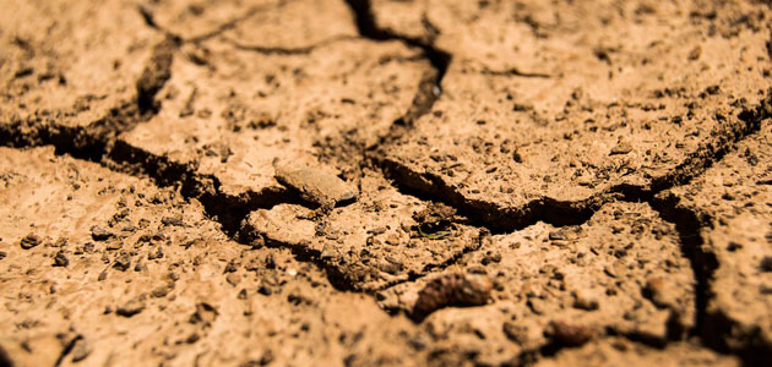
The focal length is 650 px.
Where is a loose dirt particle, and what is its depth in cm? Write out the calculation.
Position in the image: (315, 184)
Edges: (275, 166), (353, 198)
Apparent size = √((353 − 275)² + (198 − 166)²) = 84 px
True size ≈ 2.4 cm
Distance from the camera = focal length × true size / apparent size = 650 × 2.4 / 84 = 18.6 cm
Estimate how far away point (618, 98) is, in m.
0.206
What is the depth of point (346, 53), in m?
0.239
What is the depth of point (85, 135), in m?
0.204
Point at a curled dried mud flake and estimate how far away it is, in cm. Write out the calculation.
Position in the image: (452, 292)
Edges: (413, 307), (491, 283)
Apparent size = √((491 − 413)² + (307 − 283)²) = 82 px
True size ≈ 2.0 cm
Distance from the camera = focal length × true size / apparent size = 650 × 2.0 / 82 = 15.9 cm
